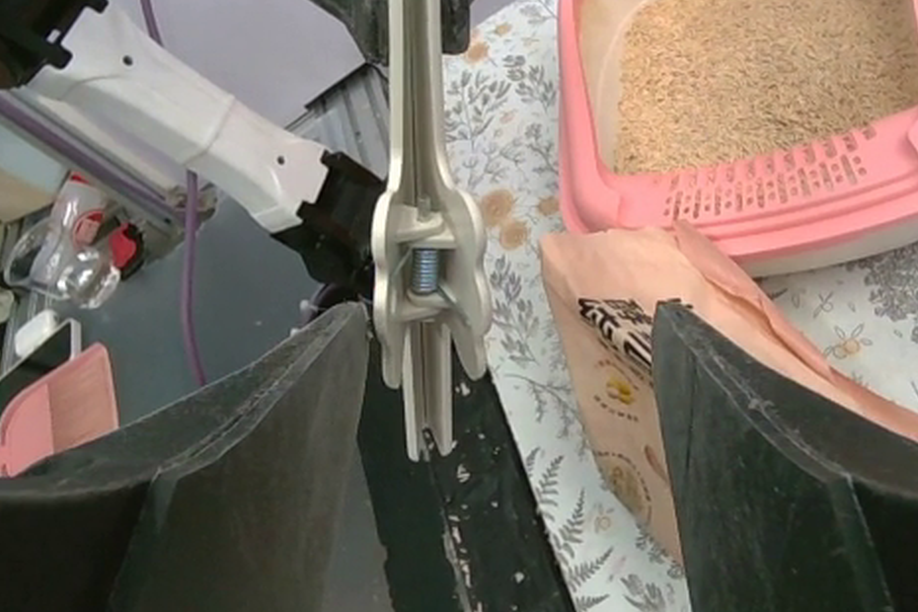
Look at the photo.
Trimming one side off the image so that the part of the peach-pink litter bag near (x=609, y=279) is cut out, which side goes, the right or left?
Right
After a vertical flip of this frame, where would the peach-pink litter bag near (x=609, y=279) appear: right or left?
Right
